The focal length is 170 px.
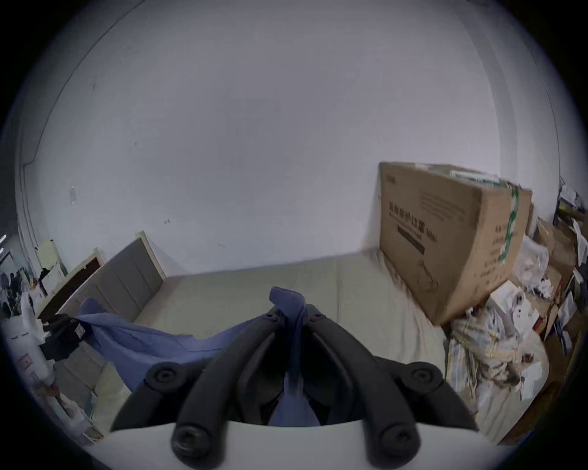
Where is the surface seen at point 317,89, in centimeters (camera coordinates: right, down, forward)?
(10.9, -68.4, 62.3)

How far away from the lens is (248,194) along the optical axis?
84.5 cm

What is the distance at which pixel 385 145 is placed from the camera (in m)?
0.740

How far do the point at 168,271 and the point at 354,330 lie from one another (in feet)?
4.055

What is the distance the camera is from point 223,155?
75.5 cm

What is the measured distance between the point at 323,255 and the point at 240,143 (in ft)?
2.465

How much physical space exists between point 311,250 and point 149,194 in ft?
3.463

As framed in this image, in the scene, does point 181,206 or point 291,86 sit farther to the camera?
point 181,206

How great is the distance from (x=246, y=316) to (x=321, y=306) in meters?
0.324

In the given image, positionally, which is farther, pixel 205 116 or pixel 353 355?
pixel 205 116

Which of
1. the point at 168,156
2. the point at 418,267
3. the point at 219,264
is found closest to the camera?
the point at 418,267

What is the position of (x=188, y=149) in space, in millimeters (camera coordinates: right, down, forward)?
(-543, -443, 722)

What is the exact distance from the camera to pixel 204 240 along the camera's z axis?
94.3cm

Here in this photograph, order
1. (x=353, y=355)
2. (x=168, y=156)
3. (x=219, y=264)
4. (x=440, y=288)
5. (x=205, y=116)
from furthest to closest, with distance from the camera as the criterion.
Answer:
1. (x=219, y=264)
2. (x=168, y=156)
3. (x=205, y=116)
4. (x=440, y=288)
5. (x=353, y=355)

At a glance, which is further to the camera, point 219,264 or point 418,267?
point 219,264

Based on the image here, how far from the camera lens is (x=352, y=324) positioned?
56.3 centimetres

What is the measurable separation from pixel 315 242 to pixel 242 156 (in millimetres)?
596

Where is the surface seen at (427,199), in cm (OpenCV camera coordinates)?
(46.4, -12.3, 47.8)

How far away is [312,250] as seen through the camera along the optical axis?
3.232 feet

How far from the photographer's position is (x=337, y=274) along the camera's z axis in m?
0.845

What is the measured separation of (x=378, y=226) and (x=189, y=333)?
3.678ft

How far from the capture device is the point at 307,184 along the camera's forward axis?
2.734 ft

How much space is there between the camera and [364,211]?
35.41 inches
